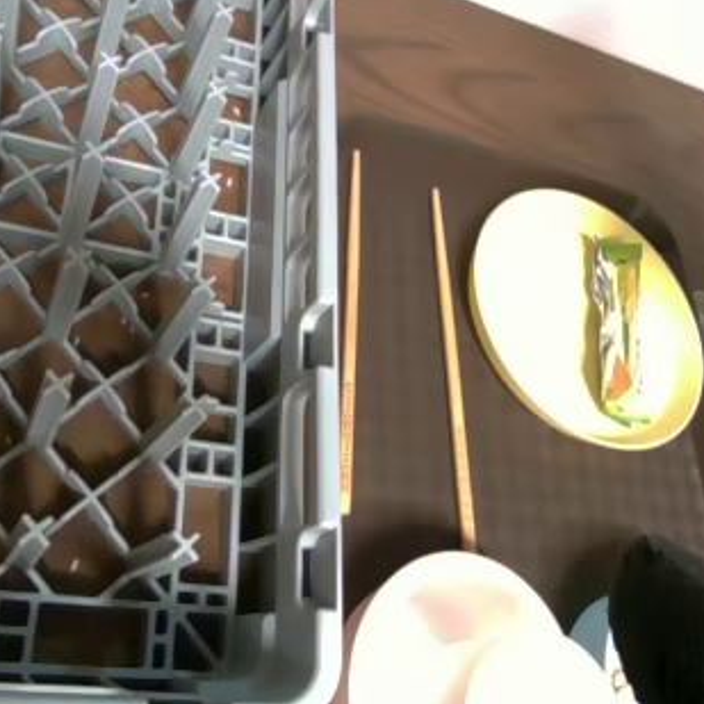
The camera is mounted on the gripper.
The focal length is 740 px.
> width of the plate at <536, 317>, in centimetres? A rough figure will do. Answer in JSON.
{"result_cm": 18}
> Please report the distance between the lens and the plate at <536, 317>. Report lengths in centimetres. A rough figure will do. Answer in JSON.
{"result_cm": 49}
